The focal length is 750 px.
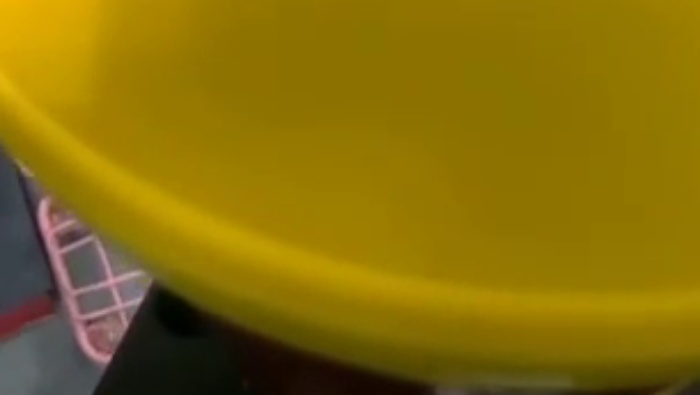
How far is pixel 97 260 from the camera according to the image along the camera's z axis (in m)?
1.034

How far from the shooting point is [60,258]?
1023 millimetres

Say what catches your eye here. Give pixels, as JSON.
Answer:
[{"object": "yellow-lidded chip can", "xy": [490, 24]}]

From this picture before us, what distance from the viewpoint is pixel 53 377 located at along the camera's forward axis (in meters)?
1.104

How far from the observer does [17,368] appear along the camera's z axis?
109.8cm

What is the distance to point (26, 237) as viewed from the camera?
1033mm
